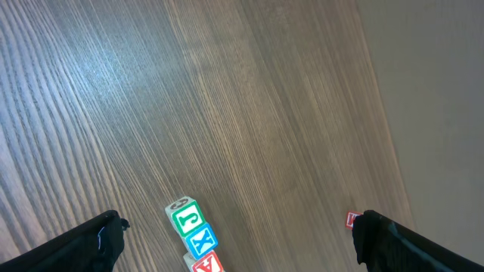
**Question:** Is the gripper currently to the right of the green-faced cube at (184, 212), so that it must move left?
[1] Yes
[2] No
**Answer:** 1

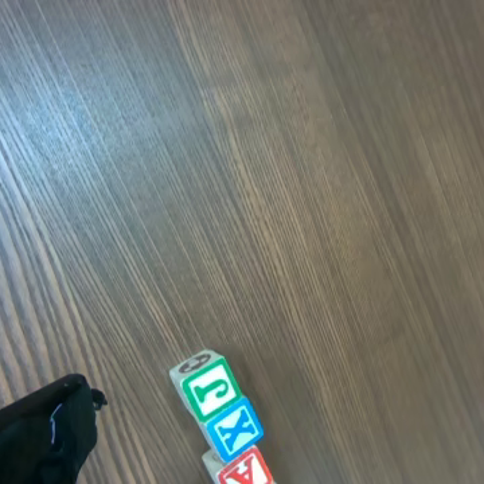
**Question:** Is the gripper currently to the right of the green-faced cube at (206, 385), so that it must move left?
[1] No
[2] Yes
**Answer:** 2

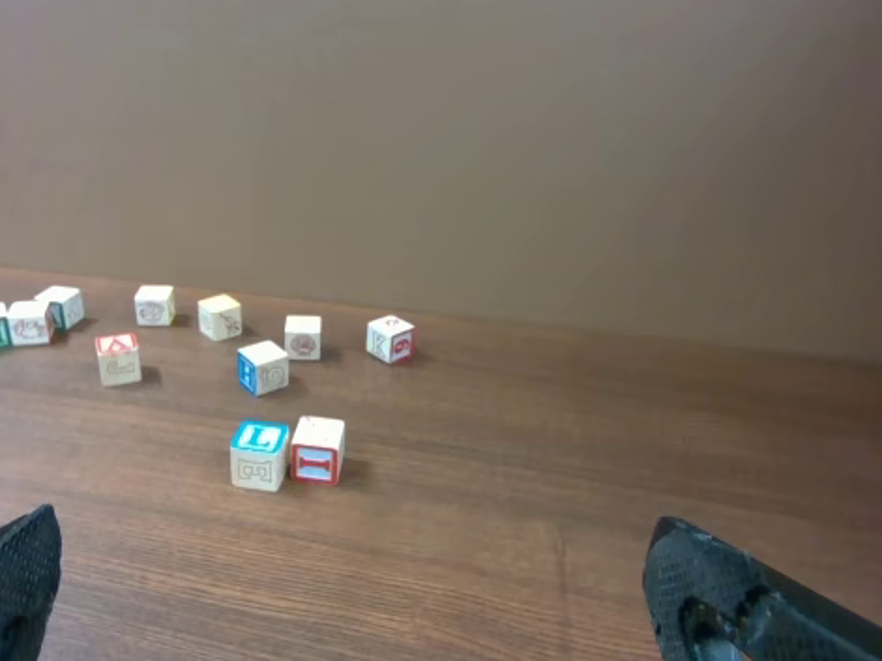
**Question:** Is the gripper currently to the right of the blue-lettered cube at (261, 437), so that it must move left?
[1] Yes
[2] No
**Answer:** 1

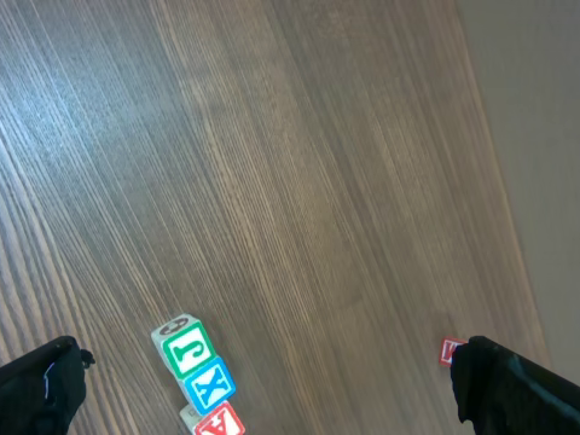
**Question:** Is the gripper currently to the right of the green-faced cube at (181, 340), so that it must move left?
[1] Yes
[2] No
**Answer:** 1

